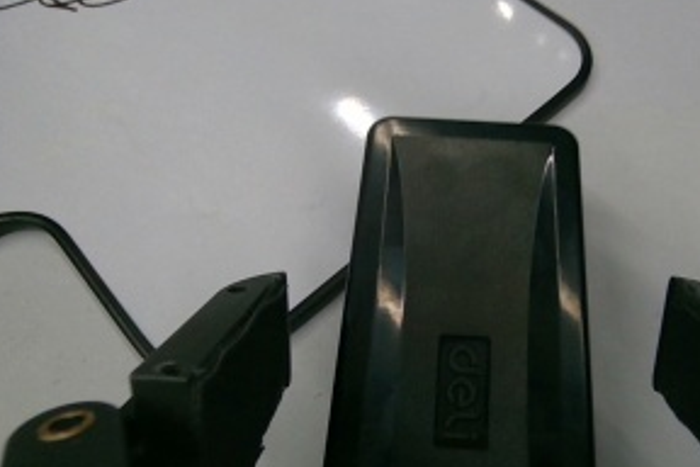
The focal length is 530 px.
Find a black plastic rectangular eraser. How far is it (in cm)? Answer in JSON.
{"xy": [458, 349], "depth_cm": 10.1}
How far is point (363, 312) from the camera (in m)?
0.10
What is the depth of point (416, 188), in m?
0.12
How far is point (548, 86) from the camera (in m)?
0.16
